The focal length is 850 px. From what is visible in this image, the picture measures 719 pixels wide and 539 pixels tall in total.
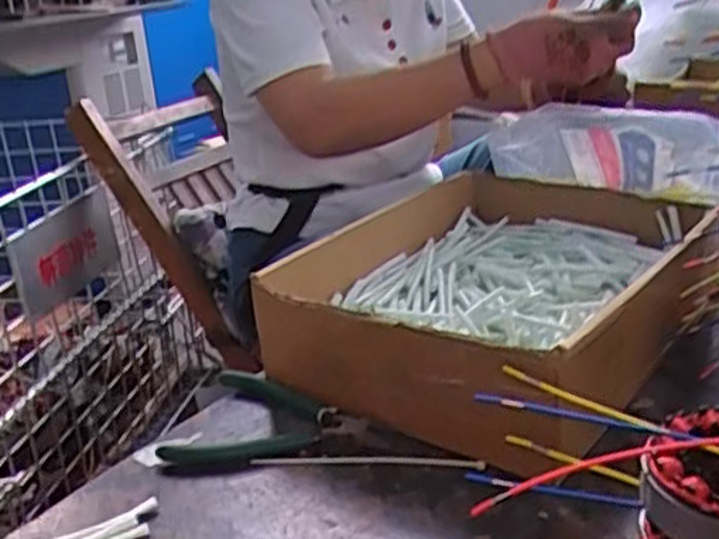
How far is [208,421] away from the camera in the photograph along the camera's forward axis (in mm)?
607

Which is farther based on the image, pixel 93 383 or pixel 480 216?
pixel 93 383

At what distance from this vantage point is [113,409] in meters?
1.30

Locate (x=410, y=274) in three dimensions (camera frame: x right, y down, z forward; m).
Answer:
(0.043, 0.004, 0.720)

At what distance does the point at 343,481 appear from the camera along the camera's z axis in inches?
20.60

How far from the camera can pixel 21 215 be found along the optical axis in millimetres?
1416

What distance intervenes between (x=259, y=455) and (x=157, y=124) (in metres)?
0.91

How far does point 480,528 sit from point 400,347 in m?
0.12

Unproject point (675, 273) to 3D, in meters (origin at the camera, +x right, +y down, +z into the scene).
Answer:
(0.220, 0.002, 0.597)

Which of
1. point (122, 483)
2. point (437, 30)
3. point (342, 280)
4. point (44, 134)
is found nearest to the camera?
point (122, 483)

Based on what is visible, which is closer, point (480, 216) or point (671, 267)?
point (671, 267)

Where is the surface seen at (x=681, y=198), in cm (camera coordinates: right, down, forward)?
(26.7, -5.9, 71.1)

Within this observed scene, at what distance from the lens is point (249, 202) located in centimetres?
115.1

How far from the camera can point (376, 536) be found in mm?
476

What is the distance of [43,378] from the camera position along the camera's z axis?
110.7 centimetres

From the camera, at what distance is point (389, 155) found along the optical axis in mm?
1094

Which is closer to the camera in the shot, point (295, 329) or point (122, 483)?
point (122, 483)

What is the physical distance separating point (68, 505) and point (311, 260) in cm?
25.0

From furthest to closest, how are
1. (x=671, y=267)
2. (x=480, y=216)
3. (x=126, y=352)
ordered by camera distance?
(x=126, y=352), (x=480, y=216), (x=671, y=267)

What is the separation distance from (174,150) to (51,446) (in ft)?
1.93

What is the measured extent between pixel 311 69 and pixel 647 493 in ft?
2.18

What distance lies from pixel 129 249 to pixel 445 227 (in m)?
0.72

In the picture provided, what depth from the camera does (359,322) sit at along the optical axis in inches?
21.62
